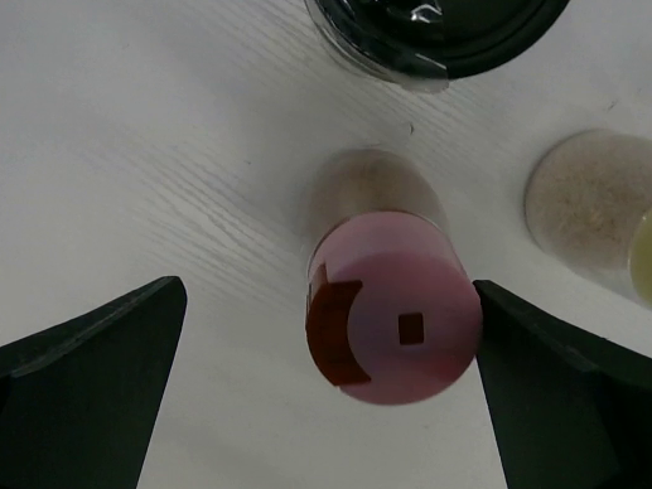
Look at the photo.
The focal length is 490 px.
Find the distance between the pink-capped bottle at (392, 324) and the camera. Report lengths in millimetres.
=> About 127 millimetres
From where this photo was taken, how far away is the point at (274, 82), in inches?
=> About 8.2 inches
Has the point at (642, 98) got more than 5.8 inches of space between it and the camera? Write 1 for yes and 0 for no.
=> 1
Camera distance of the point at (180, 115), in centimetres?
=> About 21.4 centimetres
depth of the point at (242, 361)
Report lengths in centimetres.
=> About 25.2 centimetres
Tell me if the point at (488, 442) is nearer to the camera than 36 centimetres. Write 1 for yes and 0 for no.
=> 1
